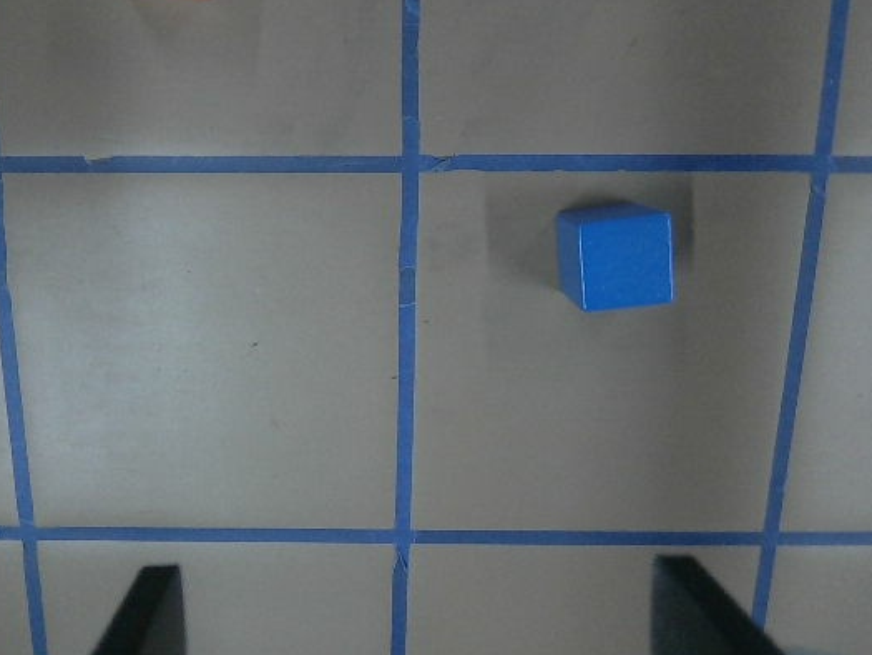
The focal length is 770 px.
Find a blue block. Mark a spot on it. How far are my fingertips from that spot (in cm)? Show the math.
Where the fingertips would meet: at (412, 577), depth ≈ 16.0 cm
Blue block: at (615, 248), depth ≈ 41.1 cm
Forward = object depth − fingertip depth = 41.1 − 16.0 = 25.1 cm
Right of the fingertips ≈ 12.6 cm
Down from the fingertips ≈ -8.5 cm
Straight-line distance = √(forward² + right² + down²) = √(25.1² + 12.6² + (-8.5)²) = 29.3 cm
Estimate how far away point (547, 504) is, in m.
0.498
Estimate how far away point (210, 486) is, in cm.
49.9
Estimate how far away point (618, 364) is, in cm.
47.6
